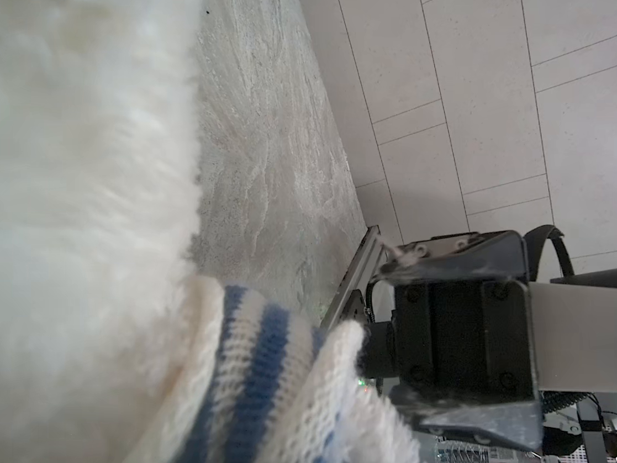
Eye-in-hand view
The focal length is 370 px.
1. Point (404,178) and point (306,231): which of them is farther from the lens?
point (404,178)
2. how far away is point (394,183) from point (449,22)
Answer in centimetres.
approx. 25.9 centimetres
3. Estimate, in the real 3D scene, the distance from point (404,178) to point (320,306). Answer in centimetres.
approx. 34.7 centimetres
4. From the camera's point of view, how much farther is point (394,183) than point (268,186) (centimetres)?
approx. 31.6 centimetres
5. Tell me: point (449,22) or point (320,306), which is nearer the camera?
point (320,306)
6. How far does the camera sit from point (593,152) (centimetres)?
approx. 58.5 centimetres
